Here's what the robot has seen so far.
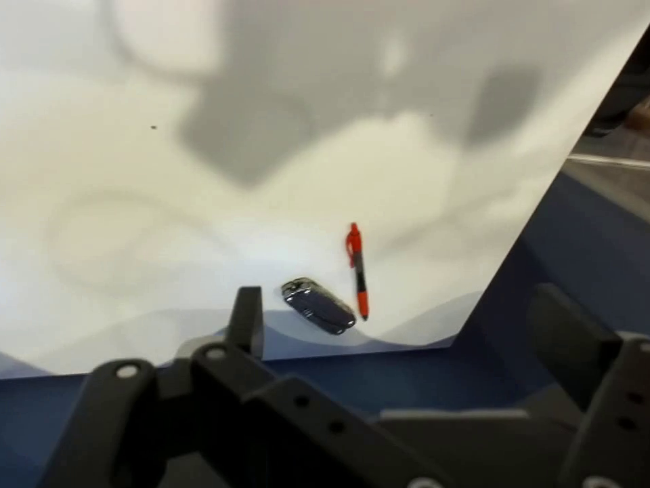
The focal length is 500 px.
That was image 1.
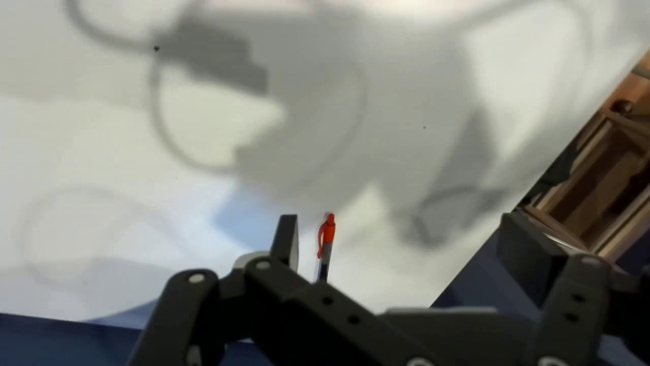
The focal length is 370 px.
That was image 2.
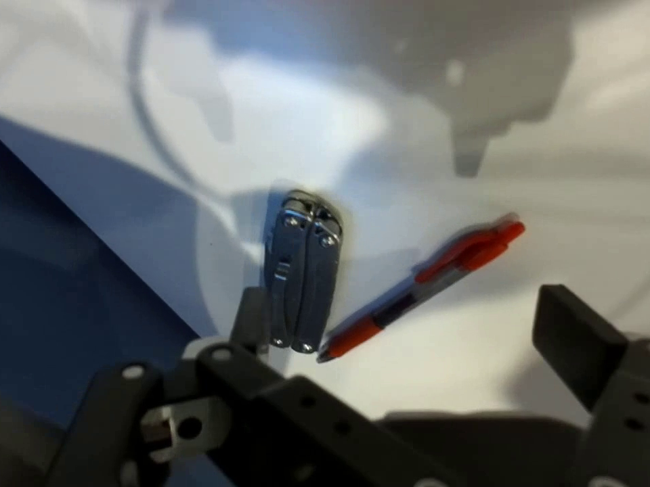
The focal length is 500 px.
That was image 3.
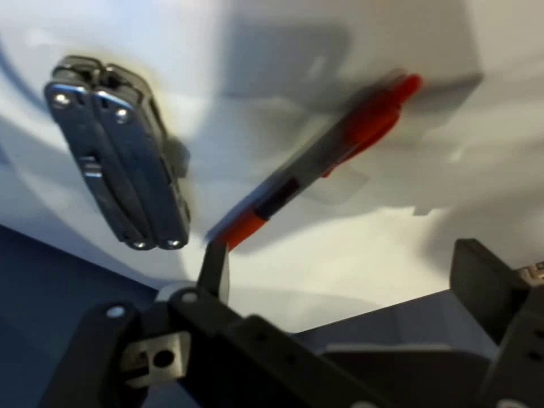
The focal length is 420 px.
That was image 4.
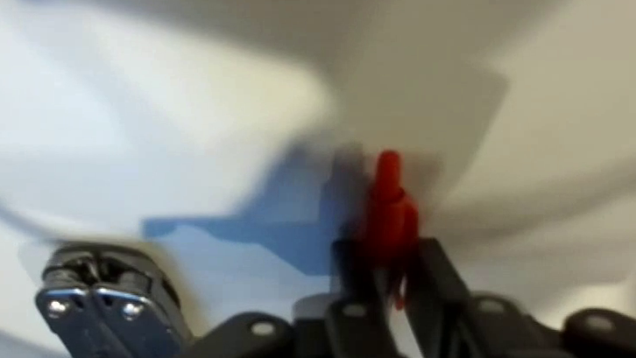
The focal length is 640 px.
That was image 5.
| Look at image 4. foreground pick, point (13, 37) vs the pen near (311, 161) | point (13, 37) |
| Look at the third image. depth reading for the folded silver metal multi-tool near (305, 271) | 22.6 centimeters |
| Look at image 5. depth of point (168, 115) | 14.3 centimeters |
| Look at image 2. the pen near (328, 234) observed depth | 35.6 centimeters |
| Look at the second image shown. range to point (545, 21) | 29.8 centimeters |
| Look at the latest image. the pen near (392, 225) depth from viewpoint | 15.6 centimeters |
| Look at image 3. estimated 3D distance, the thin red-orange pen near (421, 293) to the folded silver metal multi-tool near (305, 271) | 5.7 centimeters |
